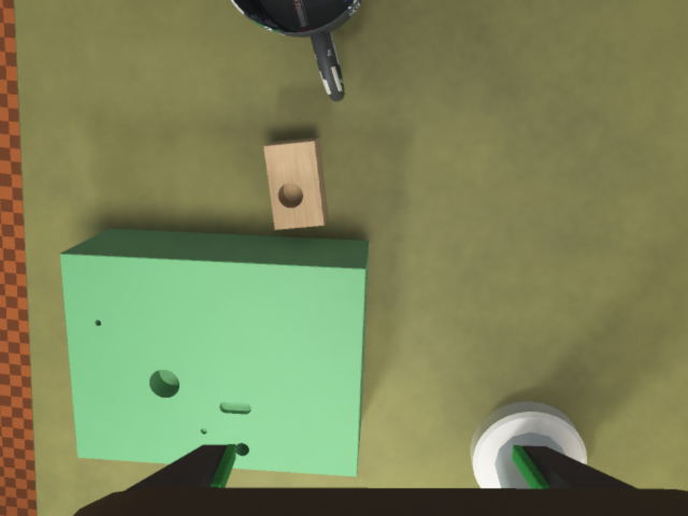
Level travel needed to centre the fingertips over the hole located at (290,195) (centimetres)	6.8
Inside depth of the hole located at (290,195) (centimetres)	2.5
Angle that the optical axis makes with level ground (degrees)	75
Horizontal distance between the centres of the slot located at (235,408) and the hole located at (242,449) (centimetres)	3.3
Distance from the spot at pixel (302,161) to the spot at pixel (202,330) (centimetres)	13.5
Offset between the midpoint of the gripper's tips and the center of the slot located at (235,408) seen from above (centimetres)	16.3
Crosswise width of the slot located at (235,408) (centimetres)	0.9
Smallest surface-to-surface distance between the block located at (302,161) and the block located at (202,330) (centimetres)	1.3
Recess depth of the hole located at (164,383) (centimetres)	2.0
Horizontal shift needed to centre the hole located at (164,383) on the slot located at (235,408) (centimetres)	5.2
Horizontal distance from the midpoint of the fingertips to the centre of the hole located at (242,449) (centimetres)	18.7
